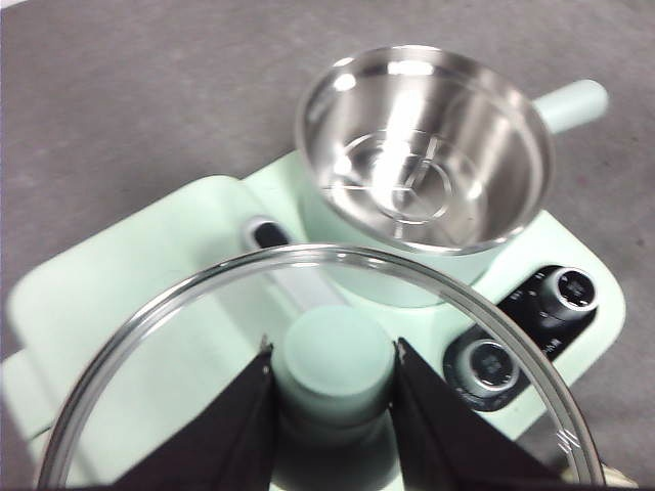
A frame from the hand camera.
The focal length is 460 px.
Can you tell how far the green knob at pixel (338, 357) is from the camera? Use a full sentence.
The distance between the lens and the green knob at pixel (338, 357) is 10.5 cm.
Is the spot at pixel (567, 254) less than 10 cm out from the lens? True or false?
false
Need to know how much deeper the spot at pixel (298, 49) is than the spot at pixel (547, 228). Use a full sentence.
Seen from the camera, the spot at pixel (298, 49) lies further off than the spot at pixel (547, 228) by about 15.2 cm.
